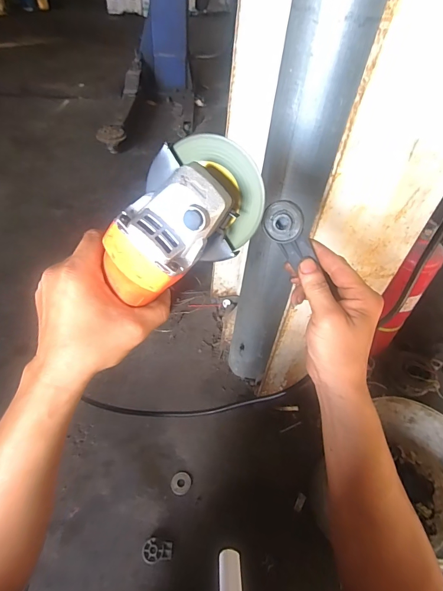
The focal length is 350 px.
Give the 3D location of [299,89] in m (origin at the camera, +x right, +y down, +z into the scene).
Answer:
(0.100, -0.264, 0.446)

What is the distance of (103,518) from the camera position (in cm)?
70.1

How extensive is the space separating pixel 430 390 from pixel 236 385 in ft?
1.707

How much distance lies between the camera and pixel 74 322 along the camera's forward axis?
27.3 cm

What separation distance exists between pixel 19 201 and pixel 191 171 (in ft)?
4.908

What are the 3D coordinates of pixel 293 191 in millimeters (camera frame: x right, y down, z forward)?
(114, -164, 553)

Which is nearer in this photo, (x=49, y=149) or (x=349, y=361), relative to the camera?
(x=349, y=361)

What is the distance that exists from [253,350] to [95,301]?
625 mm

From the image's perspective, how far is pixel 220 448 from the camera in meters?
0.811

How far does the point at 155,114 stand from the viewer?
2311 mm

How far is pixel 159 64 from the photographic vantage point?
2314 millimetres

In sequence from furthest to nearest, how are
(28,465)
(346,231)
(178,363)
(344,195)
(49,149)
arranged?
1. (49,149)
2. (178,363)
3. (346,231)
4. (344,195)
5. (28,465)

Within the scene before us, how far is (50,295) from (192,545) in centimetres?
64.0

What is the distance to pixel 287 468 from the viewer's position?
0.790 metres

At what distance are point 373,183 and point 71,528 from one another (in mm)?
809

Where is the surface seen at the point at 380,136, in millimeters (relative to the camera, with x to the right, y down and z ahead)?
(184, -184, 405)

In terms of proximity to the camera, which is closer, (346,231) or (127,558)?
(346,231)

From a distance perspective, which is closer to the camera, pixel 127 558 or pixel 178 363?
pixel 127 558

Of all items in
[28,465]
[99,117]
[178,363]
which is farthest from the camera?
[99,117]

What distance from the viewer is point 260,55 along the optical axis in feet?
2.127

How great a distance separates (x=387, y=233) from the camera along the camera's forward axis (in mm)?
538

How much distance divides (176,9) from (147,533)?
8.825 feet

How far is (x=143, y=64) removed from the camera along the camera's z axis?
7.636 feet
